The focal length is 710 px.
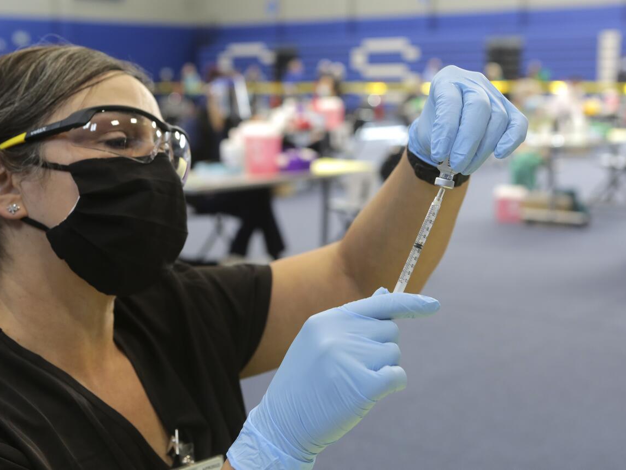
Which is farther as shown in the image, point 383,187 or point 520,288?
point 520,288

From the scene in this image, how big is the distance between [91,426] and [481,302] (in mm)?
3539

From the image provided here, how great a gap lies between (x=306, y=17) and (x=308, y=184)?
38.0 ft

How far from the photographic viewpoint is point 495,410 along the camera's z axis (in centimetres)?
290

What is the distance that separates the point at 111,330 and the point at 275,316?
0.31m

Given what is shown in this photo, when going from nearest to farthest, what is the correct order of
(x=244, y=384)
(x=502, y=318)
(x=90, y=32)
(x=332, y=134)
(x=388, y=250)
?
1. (x=388, y=250)
2. (x=244, y=384)
3. (x=502, y=318)
4. (x=332, y=134)
5. (x=90, y=32)

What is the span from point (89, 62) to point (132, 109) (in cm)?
11

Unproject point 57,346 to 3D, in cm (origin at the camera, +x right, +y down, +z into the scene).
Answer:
(-42, 18, 118)

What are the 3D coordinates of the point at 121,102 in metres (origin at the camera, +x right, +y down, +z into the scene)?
(-0.33, -0.23, 1.24)

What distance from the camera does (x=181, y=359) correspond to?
1.31m

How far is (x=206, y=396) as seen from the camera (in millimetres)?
1269

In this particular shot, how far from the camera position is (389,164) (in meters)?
1.44

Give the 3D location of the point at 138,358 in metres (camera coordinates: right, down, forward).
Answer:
(-0.31, 0.22, 1.27)

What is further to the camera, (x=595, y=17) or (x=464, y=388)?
(x=595, y=17)

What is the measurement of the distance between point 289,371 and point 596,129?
22.1 ft

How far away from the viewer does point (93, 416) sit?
3.58 feet

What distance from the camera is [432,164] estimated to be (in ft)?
3.85

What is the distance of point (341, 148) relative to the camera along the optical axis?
851cm

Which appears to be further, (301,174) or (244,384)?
(301,174)

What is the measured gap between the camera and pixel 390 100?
16.8 metres

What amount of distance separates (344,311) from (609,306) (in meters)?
3.72

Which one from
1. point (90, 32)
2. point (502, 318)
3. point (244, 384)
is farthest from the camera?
point (90, 32)

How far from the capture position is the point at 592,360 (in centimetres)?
341
